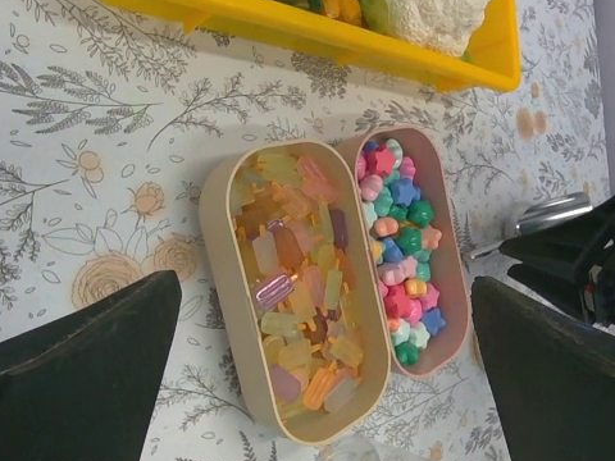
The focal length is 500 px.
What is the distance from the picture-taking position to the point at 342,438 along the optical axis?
0.379m

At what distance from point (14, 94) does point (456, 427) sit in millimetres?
438

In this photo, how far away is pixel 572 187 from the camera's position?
0.648 metres

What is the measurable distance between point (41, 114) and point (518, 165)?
48.3 cm

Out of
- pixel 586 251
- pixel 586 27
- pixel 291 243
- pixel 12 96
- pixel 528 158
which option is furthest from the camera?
pixel 586 27

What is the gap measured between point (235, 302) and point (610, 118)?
2.383ft

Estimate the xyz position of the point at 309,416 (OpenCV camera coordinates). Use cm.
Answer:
(0.2, 12.4, 33.6)

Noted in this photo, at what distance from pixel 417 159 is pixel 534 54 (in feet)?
1.035

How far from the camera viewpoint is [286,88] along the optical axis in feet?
1.196

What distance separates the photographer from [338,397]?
0.349m

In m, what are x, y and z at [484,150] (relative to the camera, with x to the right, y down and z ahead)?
(0.188, -0.085, 0.522)

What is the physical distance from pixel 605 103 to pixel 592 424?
0.835 m

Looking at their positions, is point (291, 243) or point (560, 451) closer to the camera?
point (560, 451)

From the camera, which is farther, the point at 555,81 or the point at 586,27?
the point at 586,27

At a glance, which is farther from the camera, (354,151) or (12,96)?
(354,151)

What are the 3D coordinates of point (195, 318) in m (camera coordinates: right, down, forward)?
(-0.068, 0.054, 0.312)

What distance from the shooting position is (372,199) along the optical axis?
383 mm

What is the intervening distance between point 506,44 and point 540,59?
20.0 cm

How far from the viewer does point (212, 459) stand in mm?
313

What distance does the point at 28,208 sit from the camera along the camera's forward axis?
0.259 m

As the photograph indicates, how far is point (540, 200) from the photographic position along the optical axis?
0.592 meters

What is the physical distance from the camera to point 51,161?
267 mm

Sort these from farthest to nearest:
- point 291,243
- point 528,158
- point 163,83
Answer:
point 528,158
point 291,243
point 163,83
